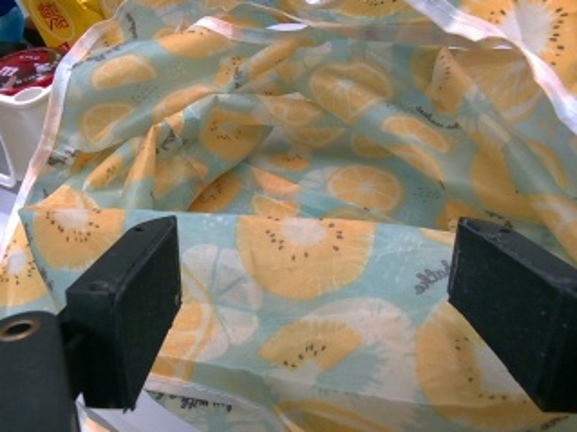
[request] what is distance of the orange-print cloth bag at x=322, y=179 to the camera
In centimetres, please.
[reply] 26.9cm
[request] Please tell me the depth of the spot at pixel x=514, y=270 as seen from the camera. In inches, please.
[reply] 3.0in
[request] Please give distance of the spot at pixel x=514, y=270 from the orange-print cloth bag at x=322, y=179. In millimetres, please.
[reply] 198mm
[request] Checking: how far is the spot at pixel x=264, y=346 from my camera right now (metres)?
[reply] 0.127m
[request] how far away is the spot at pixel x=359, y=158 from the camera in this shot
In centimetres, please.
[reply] 27.8cm
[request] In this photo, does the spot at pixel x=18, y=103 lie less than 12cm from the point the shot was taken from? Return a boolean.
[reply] false
